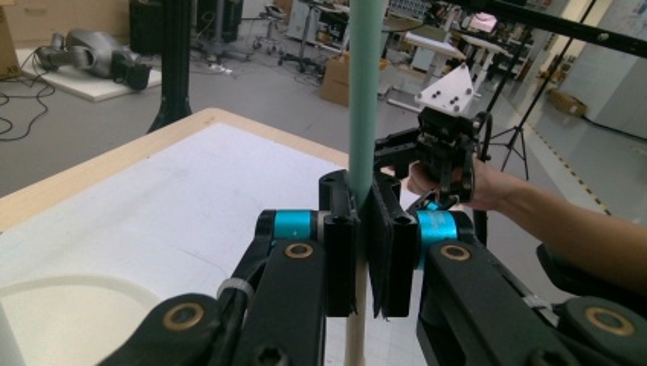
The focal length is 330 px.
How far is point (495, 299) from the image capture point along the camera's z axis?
5.7 centimetres

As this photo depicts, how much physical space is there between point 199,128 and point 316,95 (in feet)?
8.362

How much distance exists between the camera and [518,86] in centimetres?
519.6

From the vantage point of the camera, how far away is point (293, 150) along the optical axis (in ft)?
2.114

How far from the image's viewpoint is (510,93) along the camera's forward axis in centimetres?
510.4

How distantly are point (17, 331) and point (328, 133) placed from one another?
2.238 meters

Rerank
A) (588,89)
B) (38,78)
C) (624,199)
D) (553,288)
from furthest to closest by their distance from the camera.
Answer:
(588,89) → (624,199) → (38,78) → (553,288)

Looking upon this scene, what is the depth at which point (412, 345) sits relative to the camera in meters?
0.339

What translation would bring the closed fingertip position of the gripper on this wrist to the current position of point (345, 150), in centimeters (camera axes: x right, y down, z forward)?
(13.7, -22.4, 212.0)

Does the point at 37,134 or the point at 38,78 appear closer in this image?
the point at 37,134

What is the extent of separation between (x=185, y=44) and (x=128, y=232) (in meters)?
1.137

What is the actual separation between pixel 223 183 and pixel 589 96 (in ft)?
20.166

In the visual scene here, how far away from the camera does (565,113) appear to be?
5.457 metres

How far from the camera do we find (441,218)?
8.2 cm

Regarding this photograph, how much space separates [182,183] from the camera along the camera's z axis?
470 mm

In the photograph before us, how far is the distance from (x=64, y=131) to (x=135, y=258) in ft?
5.627

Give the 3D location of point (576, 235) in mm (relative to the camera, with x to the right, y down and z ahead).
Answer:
(315, 67, 409)

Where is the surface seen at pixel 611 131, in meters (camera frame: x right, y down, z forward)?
(4.367, -0.767, 4.991)

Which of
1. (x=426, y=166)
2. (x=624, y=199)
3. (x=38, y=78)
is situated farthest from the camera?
(x=624, y=199)

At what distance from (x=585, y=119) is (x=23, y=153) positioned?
645.5 cm

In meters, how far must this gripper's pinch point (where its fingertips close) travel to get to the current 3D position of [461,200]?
0.285

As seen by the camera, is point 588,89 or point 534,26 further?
point 588,89

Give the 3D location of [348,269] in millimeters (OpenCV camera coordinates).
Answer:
(6, 21, 79)

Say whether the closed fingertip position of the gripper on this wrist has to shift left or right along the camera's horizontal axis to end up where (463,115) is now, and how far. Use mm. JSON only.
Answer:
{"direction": "right", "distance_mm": 132}

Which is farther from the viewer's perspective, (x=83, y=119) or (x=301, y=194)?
(x=83, y=119)

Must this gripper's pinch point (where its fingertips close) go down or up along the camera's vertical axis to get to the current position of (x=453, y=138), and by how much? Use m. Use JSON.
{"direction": "up", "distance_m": 0.055}

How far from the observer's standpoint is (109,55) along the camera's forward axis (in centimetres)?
211.4
